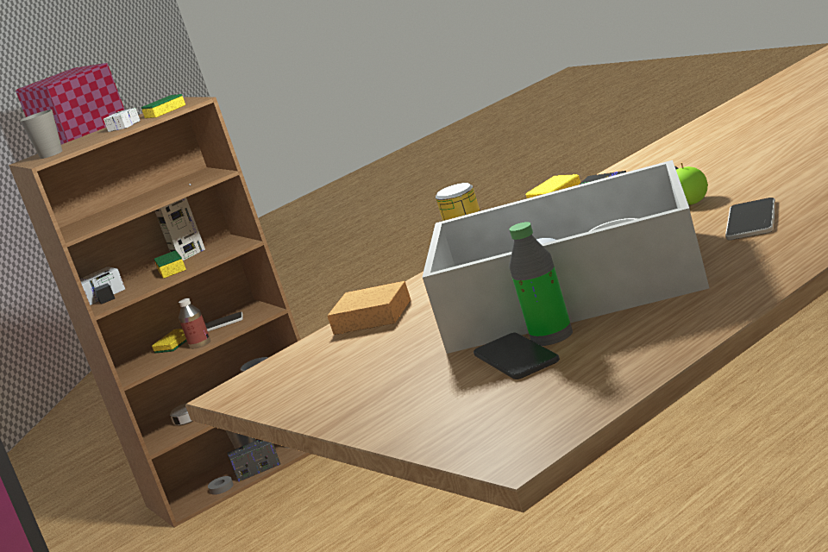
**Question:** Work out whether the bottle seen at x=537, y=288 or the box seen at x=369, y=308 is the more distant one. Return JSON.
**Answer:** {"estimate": "box"}

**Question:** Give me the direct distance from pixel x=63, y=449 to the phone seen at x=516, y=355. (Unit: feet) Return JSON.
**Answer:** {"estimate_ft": 10.6}

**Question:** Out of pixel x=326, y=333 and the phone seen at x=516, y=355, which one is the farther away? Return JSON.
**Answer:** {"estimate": "pixel x=326, y=333"}

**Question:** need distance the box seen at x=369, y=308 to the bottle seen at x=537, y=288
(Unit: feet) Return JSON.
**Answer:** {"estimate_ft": 1.3}

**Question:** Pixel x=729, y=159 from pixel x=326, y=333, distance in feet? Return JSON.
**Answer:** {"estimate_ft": 2.6}

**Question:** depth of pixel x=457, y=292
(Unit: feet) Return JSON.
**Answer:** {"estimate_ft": 6.4}

